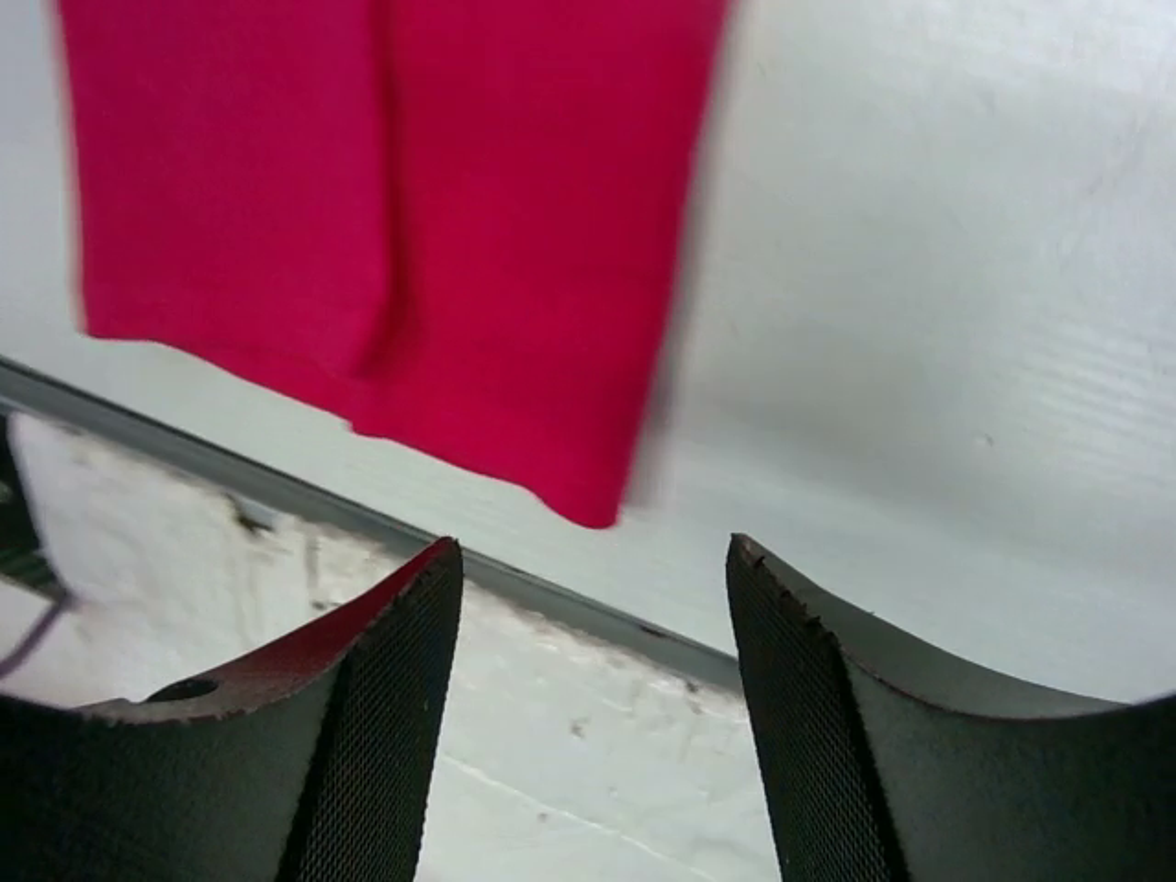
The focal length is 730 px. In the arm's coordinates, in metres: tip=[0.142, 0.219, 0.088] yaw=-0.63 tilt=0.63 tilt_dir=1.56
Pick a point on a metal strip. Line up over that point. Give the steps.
Metal strip: pixel (26, 390)
Where the gripper would land: (695, 430)
Error right in the picture ≈ -0.309 m
Error up in the picture ≈ -0.020 m (measured parallel to the ground, though from here the point appears above the landing spot)
Picture right, in the arm's axes = (cos(yaw), sin(yaw)) = (cos(-0.63), sin(-0.63)) = (0.808, -0.589)
Picture up, in the arm's axes = (-sin(yaw), cos(yaw)) = (0.589, 0.808)
Move = error right × picture right + error up × picture up = -0.309 × (0.808, -0.589) + (-0.020) × (0.589, 0.808) = (-0.261, 0.166) m
Goal = tip + move = (0.142, 0.219) + (-0.261, 0.166) = (-0.119, 0.385) m
Distance to move = √((-0.261)² + 0.166²) = 0.309 m
Lined up before moving (within 0.02 m)? 0.309 ≥ 0.02, so no
